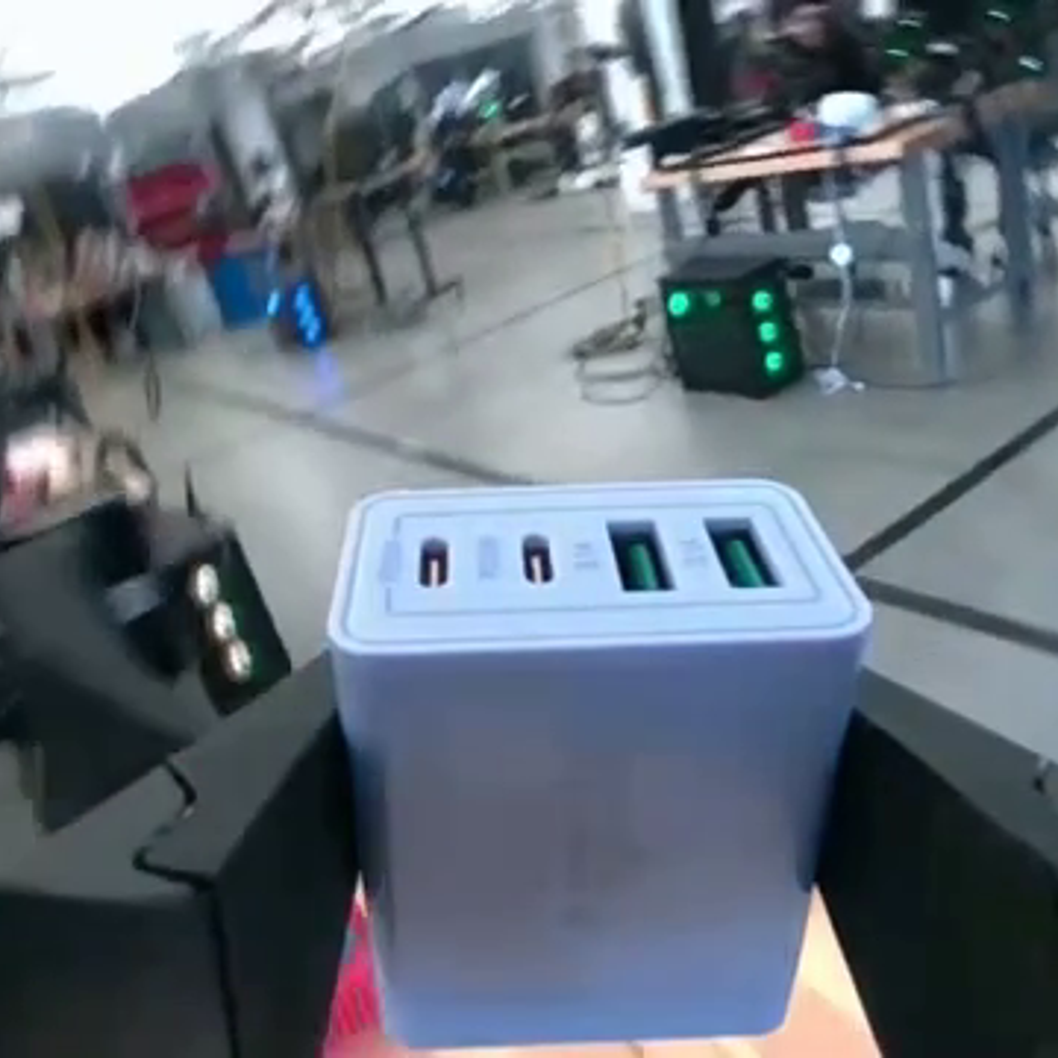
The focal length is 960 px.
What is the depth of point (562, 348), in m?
4.898
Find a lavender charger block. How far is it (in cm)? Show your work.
Pixel: (598, 747)
Edges: (352, 772), (836, 757)
Size in pixels = √((836 - 352)² + (772 - 757)²) = 484 px
True size ≈ 4.2 cm
Distance from the camera = focal length × true size / size in pixels = 960 × 4.2 / 484 = 8.3 cm
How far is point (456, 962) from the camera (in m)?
0.095
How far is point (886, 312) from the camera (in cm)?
351.0
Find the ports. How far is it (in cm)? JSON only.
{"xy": [642, 559], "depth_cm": 8.7}
